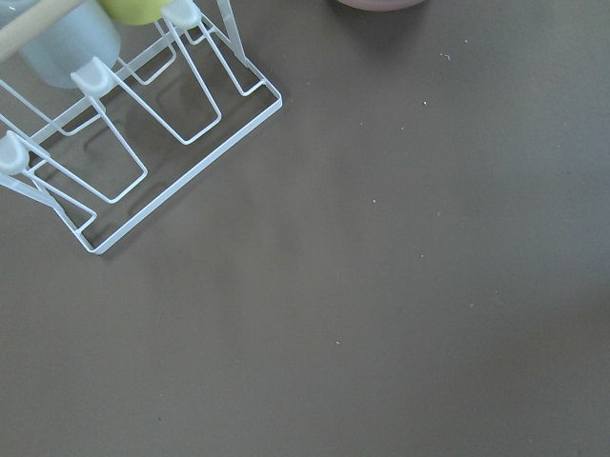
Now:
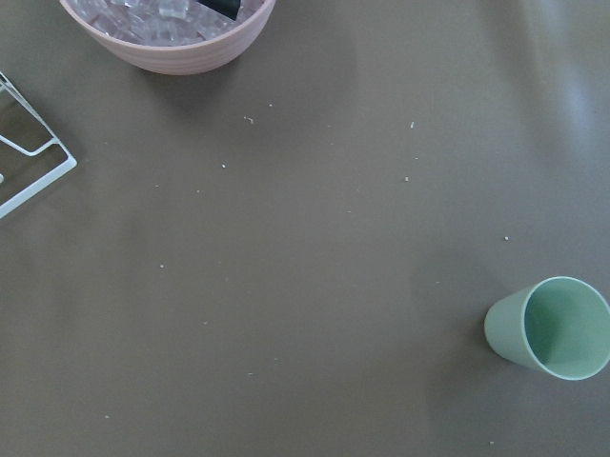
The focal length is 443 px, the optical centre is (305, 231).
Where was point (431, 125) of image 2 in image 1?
out of view
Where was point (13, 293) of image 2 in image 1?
[237, 226]
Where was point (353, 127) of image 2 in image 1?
[552, 61]
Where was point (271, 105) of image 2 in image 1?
[466, 41]
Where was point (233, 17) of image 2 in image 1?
out of view
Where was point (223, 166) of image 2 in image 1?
[424, 103]
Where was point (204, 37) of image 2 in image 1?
out of view
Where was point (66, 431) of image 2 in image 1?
[297, 354]
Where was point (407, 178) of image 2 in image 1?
out of view
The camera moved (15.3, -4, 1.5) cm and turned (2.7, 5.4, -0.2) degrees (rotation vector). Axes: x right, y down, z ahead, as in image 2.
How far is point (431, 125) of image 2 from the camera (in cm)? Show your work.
In image 1: out of view, so can't triangulate
Depth ≈ 45.6 cm
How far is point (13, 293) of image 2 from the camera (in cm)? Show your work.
In image 1: (237, 226)
Lens distortion: small
With the camera's turn undone = (237, 226) rotated by (-2.7, -5.4, 0.2) degrees = (193, 247)
Disparity in x = 193 - 13 = 180 px
Pixels from centre = 193 - 305 = -112 px
Depth = (focal length · move right - pixels from centre · move ahead) / disparity = (443 · 15.3 - (-112) · 1.5) / 180 = (6777.9 - (-168)) / 180 = 6945.9 / 180 = 38.6 cm
